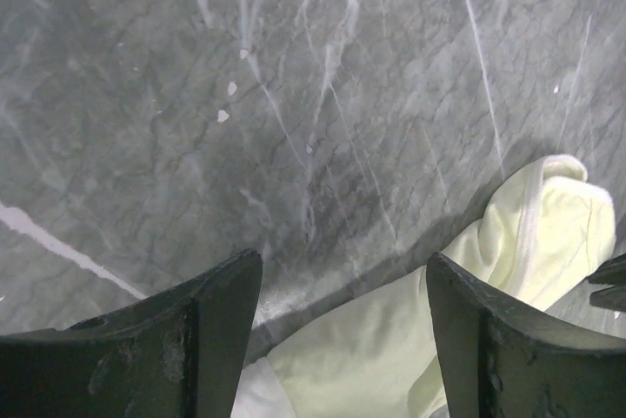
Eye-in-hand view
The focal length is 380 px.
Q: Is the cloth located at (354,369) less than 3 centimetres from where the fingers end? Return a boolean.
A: False
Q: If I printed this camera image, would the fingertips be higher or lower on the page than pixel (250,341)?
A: Higher
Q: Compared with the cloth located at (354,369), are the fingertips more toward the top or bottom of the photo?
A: Top
